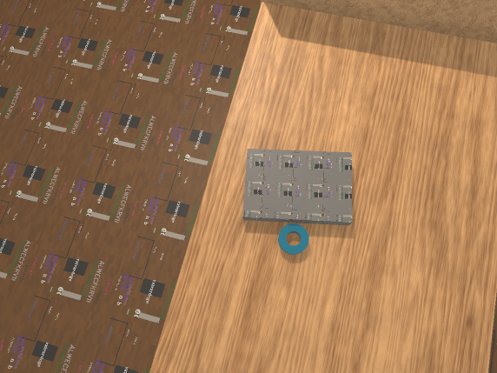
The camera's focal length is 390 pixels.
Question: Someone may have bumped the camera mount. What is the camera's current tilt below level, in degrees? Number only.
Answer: 73

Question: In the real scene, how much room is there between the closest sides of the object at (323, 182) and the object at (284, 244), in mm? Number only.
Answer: 6

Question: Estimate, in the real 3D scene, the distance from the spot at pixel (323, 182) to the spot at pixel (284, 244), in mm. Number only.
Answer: 165

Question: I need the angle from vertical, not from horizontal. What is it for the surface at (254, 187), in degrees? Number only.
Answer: 90

